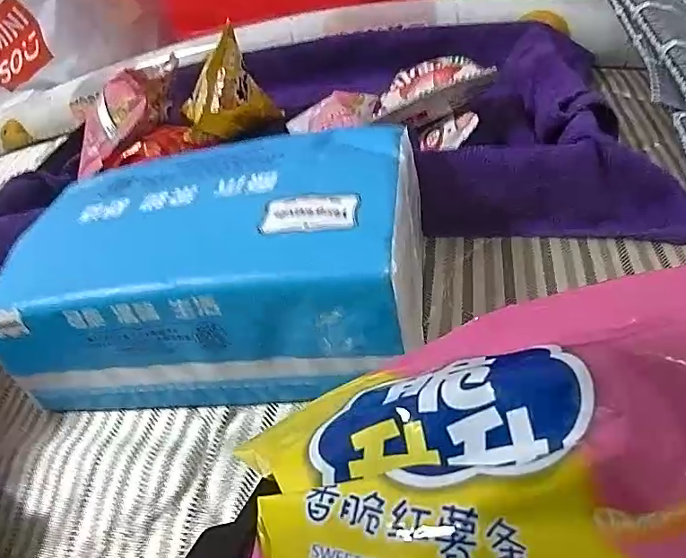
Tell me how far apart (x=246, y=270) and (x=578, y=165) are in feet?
0.439

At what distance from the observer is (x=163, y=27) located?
0.497 meters

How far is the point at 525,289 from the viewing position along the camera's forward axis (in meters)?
0.197

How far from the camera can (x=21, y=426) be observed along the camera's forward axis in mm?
201

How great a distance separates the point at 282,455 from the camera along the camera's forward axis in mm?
90

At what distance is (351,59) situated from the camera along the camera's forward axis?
0.384 m

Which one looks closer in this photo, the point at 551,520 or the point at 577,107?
the point at 551,520

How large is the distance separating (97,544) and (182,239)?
0.328 feet

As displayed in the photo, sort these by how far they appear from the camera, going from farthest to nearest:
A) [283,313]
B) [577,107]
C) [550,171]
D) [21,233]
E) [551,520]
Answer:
[21,233], [577,107], [550,171], [283,313], [551,520]

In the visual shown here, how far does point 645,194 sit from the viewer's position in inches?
7.85

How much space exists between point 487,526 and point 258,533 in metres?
0.039

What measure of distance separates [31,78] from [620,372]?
581 mm

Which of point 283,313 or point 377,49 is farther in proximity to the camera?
point 377,49

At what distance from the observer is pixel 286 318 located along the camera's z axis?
149mm

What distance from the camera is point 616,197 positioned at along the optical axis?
20.1 centimetres

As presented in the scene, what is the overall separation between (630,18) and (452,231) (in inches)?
7.86

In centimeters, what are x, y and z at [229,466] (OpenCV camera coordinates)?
(-3.7, 5.7, 16.4)

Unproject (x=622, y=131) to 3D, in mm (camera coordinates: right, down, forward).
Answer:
(157, -90, 282)

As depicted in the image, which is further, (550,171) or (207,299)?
(550,171)

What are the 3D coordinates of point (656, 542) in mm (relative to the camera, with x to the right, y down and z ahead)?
(42, 36, 60)

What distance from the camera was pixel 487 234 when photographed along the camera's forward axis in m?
0.223

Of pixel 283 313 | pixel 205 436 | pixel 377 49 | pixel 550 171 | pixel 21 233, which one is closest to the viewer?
pixel 283 313

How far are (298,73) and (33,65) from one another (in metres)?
0.293
